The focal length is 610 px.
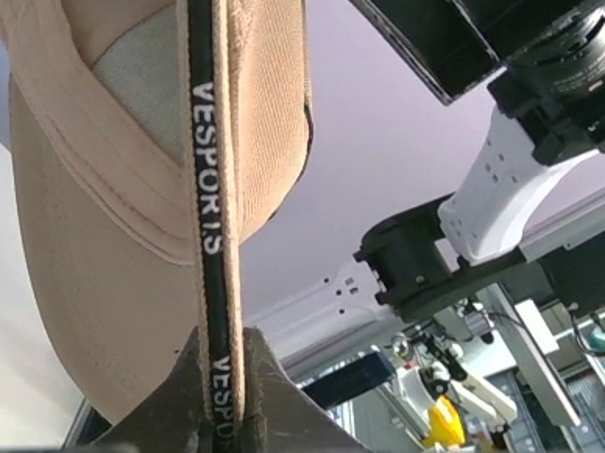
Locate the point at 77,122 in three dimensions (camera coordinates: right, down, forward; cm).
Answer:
(-6.8, -3.1, 17.8)

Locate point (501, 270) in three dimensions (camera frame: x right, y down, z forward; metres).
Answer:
(0.180, 0.041, 0.574)

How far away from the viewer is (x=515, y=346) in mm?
1100

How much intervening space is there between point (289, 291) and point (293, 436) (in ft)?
2.920

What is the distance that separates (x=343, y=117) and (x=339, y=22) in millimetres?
126

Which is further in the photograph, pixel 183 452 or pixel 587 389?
pixel 587 389

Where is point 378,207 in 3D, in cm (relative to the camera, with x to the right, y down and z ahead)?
(10.7, -2.6, 89.6)

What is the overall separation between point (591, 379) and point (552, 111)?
14.468ft

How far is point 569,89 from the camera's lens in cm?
35.5

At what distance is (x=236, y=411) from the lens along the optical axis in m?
0.087

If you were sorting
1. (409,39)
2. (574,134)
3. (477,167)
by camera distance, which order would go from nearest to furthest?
1. (409,39)
2. (574,134)
3. (477,167)

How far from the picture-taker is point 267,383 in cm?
10.2

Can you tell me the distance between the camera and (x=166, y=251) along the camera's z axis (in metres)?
0.183

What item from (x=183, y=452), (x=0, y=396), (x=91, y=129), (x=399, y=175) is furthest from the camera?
(x=399, y=175)

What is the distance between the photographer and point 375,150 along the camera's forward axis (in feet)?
2.790

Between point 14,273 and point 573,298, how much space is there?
2.815ft

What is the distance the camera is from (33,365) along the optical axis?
0.608m

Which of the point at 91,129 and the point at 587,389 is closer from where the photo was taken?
the point at 91,129

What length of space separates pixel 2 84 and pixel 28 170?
68.3 centimetres

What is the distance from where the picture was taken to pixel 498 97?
1.403 feet

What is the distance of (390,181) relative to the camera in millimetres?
876

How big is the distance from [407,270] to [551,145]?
0.696 feet

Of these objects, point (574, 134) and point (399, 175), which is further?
point (399, 175)
